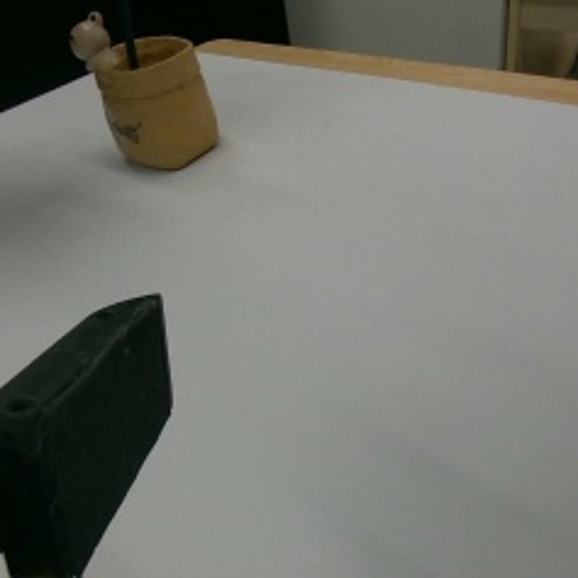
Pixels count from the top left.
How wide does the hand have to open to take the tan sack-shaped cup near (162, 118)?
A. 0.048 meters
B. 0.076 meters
B.
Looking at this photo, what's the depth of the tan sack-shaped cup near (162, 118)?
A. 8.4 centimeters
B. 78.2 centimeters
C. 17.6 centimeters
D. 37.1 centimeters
D.
